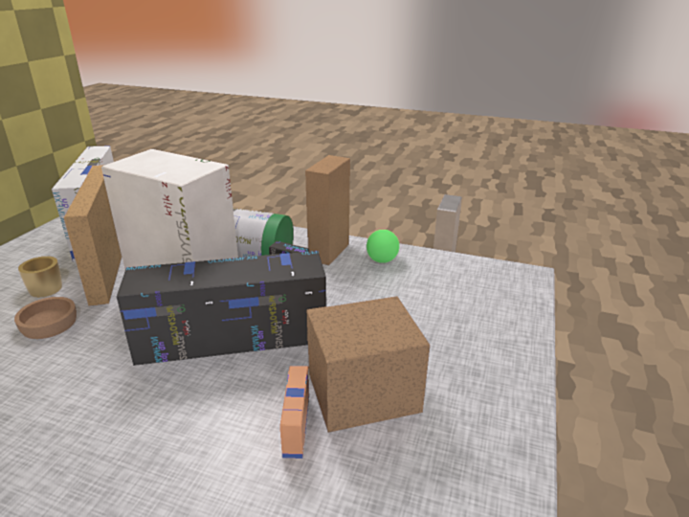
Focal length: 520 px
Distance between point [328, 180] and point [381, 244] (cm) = 9.8
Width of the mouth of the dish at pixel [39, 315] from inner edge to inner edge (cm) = 4.5
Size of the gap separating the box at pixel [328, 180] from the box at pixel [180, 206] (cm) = 9.4
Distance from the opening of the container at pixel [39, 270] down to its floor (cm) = 2.4
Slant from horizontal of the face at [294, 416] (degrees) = 0
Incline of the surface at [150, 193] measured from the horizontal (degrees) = 90
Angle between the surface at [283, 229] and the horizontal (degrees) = 90
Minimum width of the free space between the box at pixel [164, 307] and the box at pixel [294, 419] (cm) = 6.4
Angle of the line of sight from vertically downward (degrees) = 61
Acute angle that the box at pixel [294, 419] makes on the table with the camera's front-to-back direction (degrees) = 1
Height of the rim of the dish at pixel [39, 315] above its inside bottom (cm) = 1.1
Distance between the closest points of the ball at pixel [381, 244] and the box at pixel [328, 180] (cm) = 3.3
